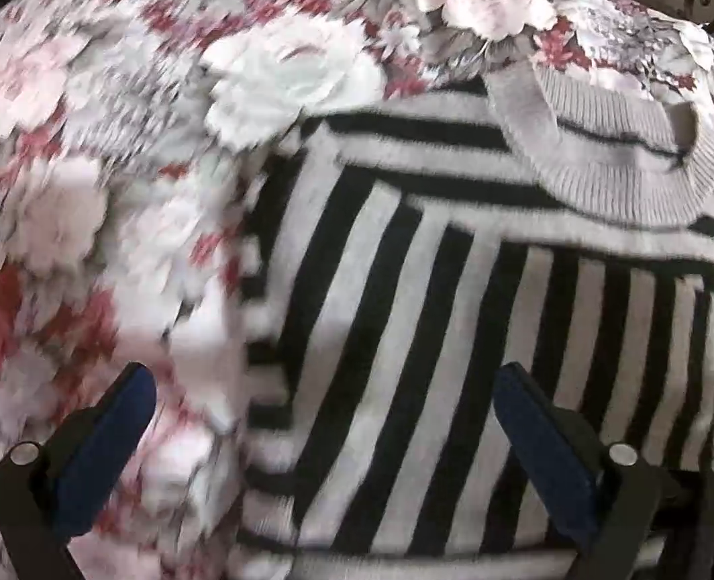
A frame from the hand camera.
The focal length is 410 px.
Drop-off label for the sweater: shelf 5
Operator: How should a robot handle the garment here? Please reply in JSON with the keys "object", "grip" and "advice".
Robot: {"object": "striped sweater", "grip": "gentle pinch on a fold of fabric", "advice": "Lift slowly and avoid pulling hard on the ribbed collar so the knit does not stretch."}
Operator: Estimate the distance between the camera and the striped sweater near (530, 322).
Robot: 16.2 cm.
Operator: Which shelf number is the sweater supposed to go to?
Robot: The sweater should go to shelf 5.
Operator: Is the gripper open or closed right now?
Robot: The gripper is open, with its two fingers spread apart.
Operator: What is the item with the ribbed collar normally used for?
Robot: It is a garment worn on the upper body.
